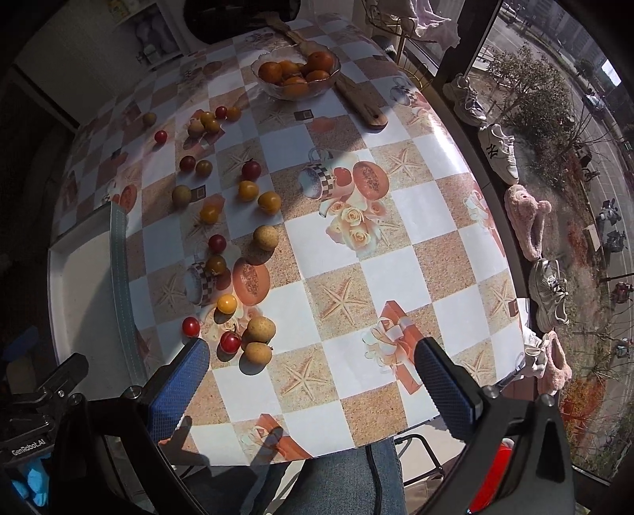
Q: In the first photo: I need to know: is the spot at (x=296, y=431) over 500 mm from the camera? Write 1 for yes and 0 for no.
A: 0
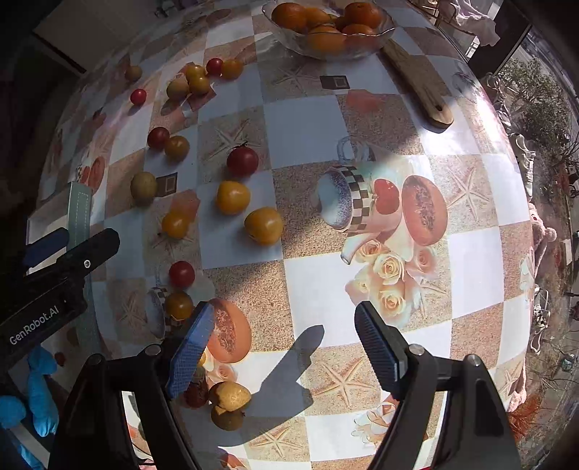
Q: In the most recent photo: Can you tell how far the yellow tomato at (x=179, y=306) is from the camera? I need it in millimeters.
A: About 146 mm.
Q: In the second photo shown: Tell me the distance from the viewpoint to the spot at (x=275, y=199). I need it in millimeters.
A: 158 mm, roughly.
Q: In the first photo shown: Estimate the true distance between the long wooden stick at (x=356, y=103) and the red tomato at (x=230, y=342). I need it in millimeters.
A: That's roughly 339 mm.
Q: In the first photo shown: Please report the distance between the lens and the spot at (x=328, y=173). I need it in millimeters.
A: 270 mm or so.
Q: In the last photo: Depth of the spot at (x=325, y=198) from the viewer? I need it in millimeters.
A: Somewhere near 153 mm.
